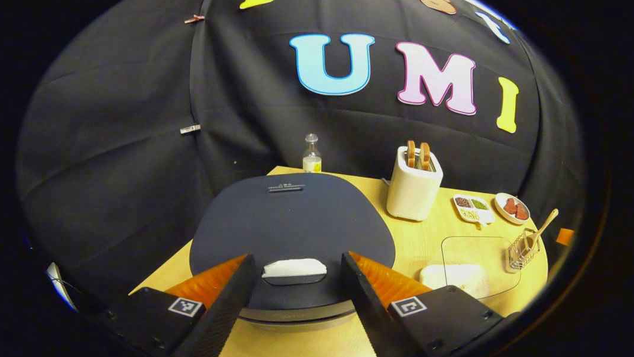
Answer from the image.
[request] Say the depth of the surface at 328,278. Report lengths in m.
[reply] 0.140m
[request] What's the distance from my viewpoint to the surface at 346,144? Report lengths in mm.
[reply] 737mm
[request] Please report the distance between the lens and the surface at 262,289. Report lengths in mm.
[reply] 126mm
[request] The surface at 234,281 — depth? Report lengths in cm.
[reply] 9.7cm
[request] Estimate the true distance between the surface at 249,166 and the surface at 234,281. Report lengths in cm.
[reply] 83.3cm
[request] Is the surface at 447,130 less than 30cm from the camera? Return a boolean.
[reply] false
